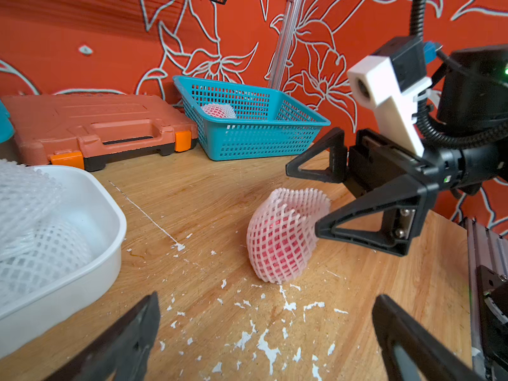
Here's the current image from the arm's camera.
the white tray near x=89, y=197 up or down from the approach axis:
Down
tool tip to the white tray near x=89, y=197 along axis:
156 millimeters
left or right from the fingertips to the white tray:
Left
